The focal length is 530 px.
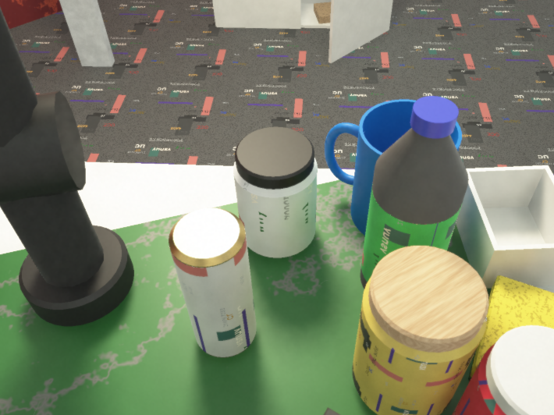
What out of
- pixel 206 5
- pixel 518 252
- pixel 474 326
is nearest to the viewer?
pixel 474 326

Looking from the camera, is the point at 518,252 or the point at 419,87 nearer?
the point at 518,252

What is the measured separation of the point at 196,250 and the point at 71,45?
2302 millimetres

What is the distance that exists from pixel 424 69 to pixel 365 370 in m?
1.976

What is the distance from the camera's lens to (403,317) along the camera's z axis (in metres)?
0.324

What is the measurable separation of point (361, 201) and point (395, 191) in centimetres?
12.8

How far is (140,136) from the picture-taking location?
1915 mm

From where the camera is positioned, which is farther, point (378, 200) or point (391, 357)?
point (378, 200)

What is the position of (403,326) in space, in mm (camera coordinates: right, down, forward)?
(76, 72, 320)

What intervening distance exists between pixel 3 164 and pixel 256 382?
24.8 cm

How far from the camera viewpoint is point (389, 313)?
1.071ft

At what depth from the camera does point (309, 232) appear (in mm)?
505

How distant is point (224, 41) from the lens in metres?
2.346

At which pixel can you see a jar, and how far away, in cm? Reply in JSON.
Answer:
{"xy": [276, 190], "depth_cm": 44.8}

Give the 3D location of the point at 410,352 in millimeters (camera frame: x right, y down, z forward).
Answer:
(82, 90, 327)

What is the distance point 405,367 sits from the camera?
1.105 ft

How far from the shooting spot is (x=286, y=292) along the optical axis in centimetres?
48.9

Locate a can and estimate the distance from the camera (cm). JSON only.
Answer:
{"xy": [215, 279], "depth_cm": 36.2}

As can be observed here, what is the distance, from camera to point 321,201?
56.6 cm
